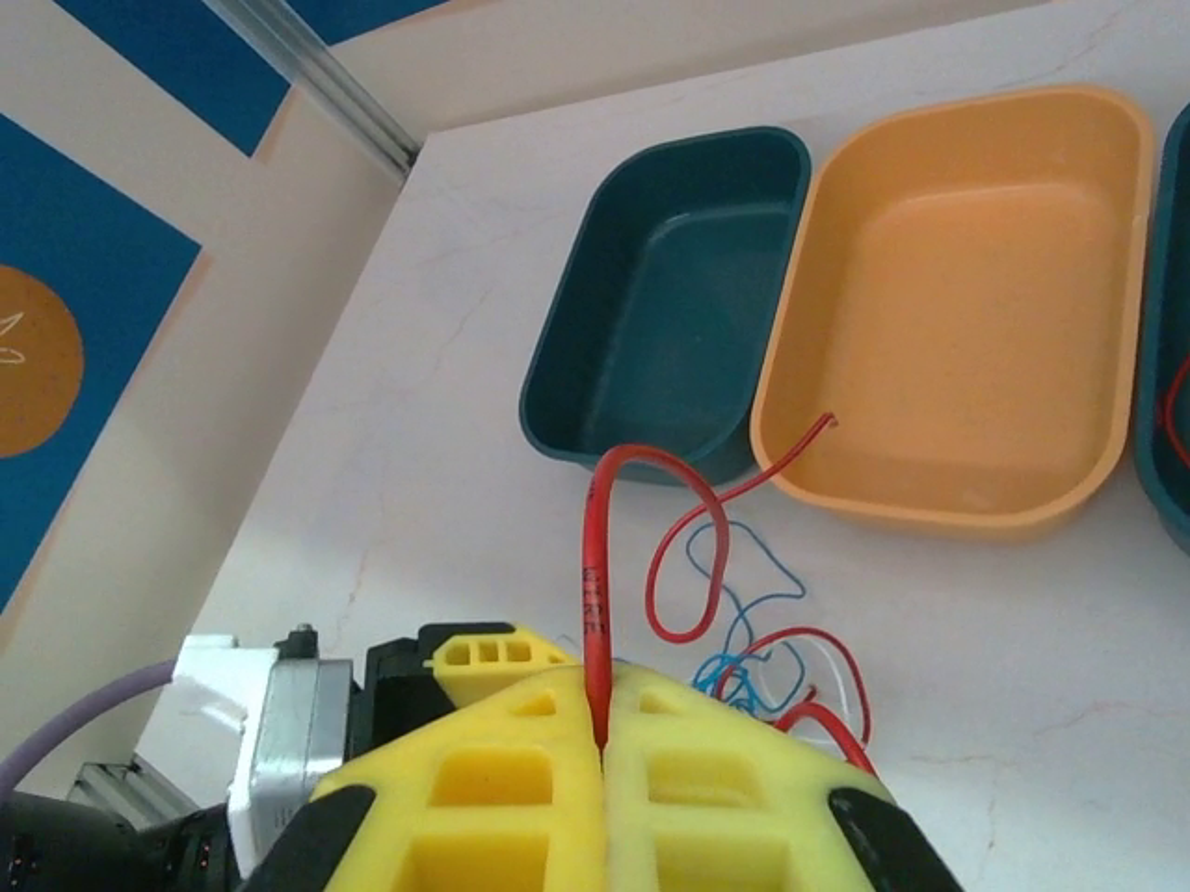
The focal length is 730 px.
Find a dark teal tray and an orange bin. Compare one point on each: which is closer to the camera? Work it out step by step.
Dark teal tray: at (659, 324), depth ≈ 53.2 cm
Orange bin: at (960, 311), depth ≈ 41.6 cm
Depths: 41.6 < 53.2
Closer: orange bin
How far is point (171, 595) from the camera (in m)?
0.726
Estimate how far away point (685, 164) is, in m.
0.517
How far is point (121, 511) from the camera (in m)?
0.681
